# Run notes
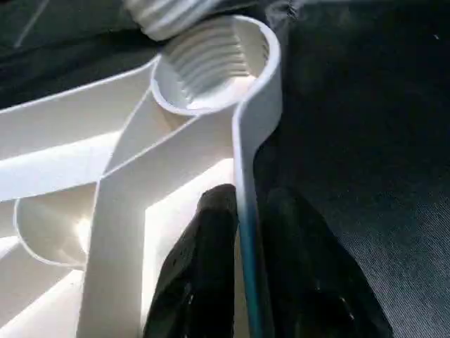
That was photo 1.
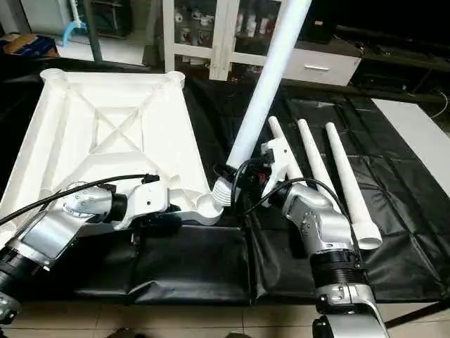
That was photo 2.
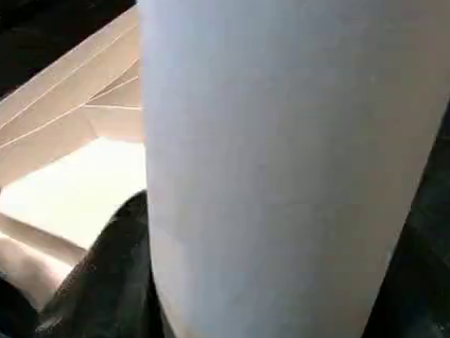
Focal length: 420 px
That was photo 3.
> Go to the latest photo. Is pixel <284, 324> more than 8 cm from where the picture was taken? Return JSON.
{"estimate": false}
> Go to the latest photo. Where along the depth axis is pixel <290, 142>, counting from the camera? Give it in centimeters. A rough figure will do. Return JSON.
{"estimate_cm": 5}
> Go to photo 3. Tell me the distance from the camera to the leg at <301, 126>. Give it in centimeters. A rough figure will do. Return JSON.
{"estimate_cm": 5}
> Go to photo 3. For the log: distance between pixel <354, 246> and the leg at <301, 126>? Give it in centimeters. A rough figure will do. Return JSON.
{"estimate_cm": 2}
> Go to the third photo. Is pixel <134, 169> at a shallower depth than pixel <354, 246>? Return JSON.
{"estimate": false}
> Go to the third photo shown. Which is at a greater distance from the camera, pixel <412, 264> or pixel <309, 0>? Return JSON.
{"estimate": "pixel <412, 264>"}
